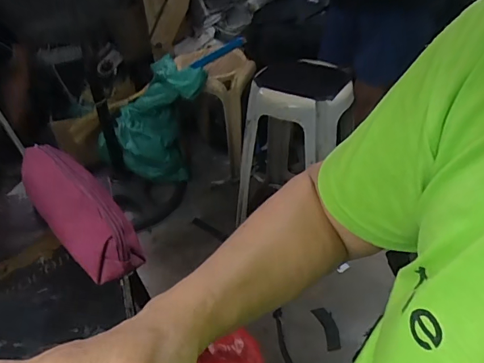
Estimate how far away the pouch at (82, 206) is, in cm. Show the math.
Edge pixels: (33, 146), (128, 274)
True size: about 18.7 cm
Apparent size = sqrt((128 - 33)^2 + (274 - 146)^2) = 159 px
Focal length: about 420 px
Distance from the camera = focal length * true size / apparent size = 420 * 18.7 / 159 = 49.4 cm
